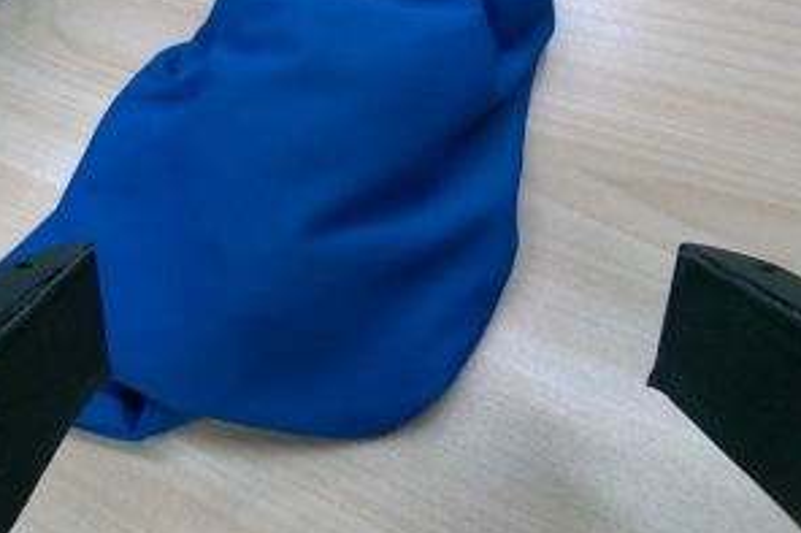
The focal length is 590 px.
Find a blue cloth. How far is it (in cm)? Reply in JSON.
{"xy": [290, 198], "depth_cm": 12.7}
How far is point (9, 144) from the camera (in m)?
0.191
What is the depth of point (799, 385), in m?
0.067
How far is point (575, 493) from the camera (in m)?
0.125
